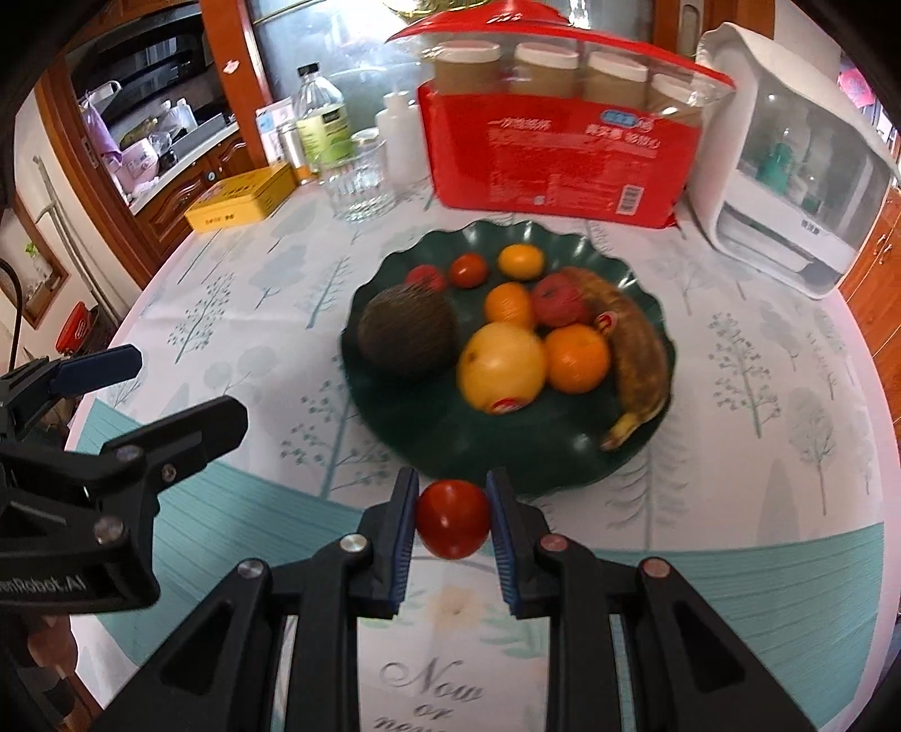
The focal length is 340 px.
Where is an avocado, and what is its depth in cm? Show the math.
Position in the image: (408, 326)
Opposite edges: (357, 331), (456, 331)
Span in the image = 456 − 357 = 99 px
True span ≈ 6.1 cm
Distance = focal length × true span ÷ span in the image = 340 × 6.1 ÷ 99 = 20.9 cm
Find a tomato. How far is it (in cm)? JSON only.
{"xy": [451, 509], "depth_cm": 10.3}
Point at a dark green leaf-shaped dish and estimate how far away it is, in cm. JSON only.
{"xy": [545, 443], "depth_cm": 20.4}
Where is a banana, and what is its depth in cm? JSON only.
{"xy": [639, 357], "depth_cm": 18.8}
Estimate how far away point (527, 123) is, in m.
0.235
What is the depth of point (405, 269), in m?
0.276
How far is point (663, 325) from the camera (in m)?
0.224
